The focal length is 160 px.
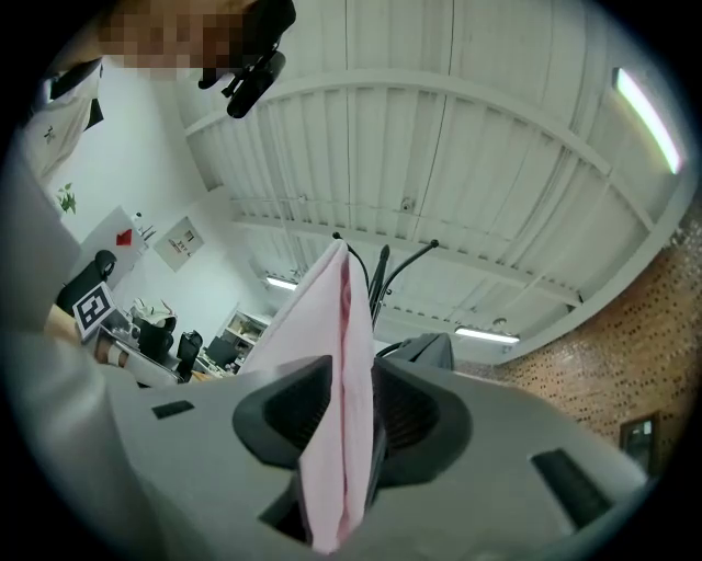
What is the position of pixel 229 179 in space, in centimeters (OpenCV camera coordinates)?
(-173.3, -140.0, 180.9)

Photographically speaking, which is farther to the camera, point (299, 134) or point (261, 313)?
point (261, 313)

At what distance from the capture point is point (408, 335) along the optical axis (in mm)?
3138

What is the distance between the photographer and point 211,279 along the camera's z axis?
7.157 ft

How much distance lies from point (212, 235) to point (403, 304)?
10.520 feet

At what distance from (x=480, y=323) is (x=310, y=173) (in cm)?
344.9

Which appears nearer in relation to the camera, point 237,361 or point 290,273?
point 237,361

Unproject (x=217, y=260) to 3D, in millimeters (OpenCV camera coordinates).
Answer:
(-2071, -274, 2123)

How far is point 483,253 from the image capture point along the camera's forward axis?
1.551m

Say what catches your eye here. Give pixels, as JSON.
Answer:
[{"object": "pink garment", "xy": [338, 361]}]

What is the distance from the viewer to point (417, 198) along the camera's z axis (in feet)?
4.607

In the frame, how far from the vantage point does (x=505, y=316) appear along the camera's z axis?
2.086m

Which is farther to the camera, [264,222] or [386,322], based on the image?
[386,322]

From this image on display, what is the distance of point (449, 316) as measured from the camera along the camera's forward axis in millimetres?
2605

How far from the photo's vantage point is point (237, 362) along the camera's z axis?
2.057m

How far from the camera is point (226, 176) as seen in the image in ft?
5.866

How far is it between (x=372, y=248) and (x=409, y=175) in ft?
2.751

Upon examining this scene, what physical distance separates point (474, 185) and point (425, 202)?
0.467 meters
